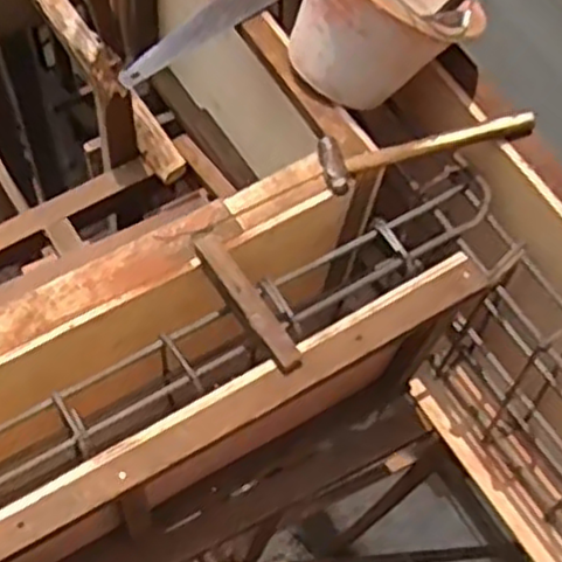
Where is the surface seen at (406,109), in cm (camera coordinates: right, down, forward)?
(17.5, -24.2, 124.3)

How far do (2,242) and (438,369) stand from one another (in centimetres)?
83.1

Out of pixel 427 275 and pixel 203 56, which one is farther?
pixel 203 56

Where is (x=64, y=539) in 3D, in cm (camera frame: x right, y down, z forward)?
(-32.5, 39.0, 119.5)

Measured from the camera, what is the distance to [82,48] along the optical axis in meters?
1.724

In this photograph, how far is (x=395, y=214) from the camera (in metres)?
1.236

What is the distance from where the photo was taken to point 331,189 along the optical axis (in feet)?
3.690

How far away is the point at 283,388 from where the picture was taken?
992 mm

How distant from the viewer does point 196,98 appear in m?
1.584

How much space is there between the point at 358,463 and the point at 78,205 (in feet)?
2.364

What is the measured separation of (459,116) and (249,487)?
2.126 ft

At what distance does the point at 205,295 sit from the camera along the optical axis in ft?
3.695

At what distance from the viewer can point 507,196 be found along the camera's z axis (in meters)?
1.235

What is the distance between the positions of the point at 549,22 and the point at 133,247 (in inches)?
66.60

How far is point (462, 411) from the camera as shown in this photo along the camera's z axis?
56.56 inches

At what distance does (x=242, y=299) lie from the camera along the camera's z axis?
3.351 ft

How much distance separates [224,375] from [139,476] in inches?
7.38

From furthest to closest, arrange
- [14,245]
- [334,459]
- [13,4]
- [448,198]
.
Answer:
[13,4]
[14,245]
[334,459]
[448,198]

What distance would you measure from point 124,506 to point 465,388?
0.613 m

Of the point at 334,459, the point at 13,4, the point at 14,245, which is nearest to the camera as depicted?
the point at 334,459

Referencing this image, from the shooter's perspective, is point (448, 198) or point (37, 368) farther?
point (448, 198)

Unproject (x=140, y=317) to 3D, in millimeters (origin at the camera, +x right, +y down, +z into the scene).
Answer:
(-186, 48, 1086)
